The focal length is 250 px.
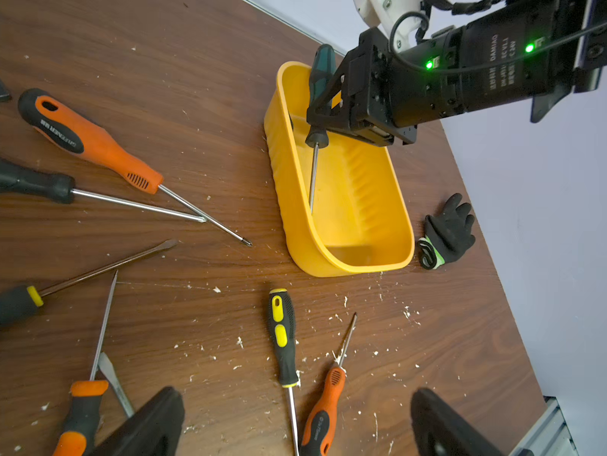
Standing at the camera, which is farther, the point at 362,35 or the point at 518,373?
the point at 518,373

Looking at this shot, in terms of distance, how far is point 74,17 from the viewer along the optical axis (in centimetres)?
25.6

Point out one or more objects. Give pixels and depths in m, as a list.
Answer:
- teal screwdriver (321, 75): 0.309 m
- black-yellow screwdriver (281, 336): 0.232 m
- tabletop (204, 98): 0.309 m
- yellow box (362, 268): 0.259 m

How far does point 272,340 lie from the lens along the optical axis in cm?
23.7

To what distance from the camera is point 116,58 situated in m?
0.266

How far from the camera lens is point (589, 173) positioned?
0.550 m

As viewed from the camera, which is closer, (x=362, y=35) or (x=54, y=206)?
(x=54, y=206)

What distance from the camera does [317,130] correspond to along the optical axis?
306 mm

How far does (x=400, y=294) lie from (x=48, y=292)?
1.273ft

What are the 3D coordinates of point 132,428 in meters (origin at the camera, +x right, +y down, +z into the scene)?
(-0.048, 0.053, 0.067)

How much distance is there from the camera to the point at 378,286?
35.9 cm

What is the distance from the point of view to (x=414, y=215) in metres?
0.487

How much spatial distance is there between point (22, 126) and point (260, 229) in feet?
0.683

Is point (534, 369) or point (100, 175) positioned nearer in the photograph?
point (100, 175)

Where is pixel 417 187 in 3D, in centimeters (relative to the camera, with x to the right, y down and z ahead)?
(22.9, -7.3, 53.2)

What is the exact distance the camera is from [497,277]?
23.70 inches

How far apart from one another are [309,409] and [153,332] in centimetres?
16.1

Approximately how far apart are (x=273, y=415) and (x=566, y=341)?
0.666 meters
